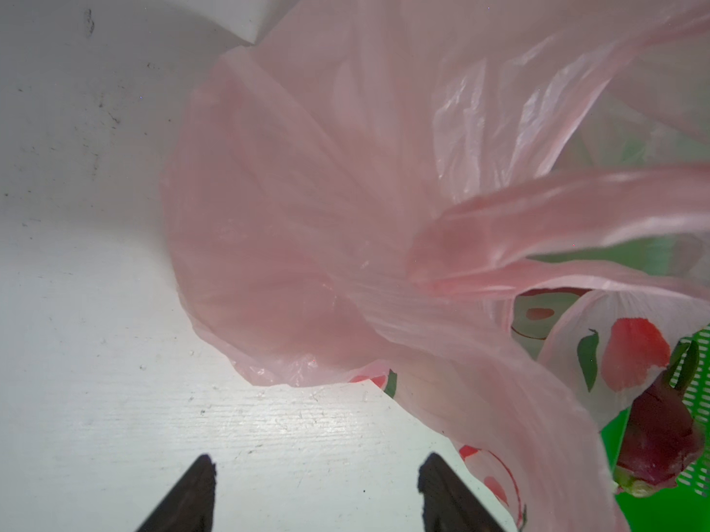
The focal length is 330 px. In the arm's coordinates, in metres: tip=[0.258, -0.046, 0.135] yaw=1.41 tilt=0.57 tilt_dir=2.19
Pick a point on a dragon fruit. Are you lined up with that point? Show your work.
Dragon fruit: pixel (663, 440)
Going straight down, the gripper lands at: (231, 353)
Error right in the image ≈ 0.347 m
Error up in the image ≈ -0.090 m
Image right, in the arm's axes = (cos(yaw), sin(yaw)) = (cos(1.41), sin(1.41)) = (0.160, 0.987)
Image up, in the arm's axes = (-sin(yaw), cos(yaw)) = (-0.987, 0.160)
Move = error right * image right + error up * image up = 0.347 * (0.160, 0.987) + (-0.090) * (-0.987, 0.160) = (0.144, 0.328) m
Goal = tip + move = (0.258, -0.046) + (0.144, 0.328) = (0.402, 0.282) m
Distance to move = sqrt(0.144^2 + 0.328^2) = 0.358 m
Lined up (within 0.02 m)? 0.358 >= 0.02, so no
